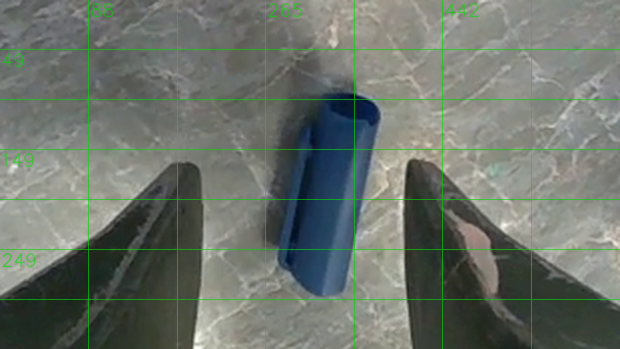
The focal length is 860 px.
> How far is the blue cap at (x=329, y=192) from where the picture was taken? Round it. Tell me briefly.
Depth: 16 cm.
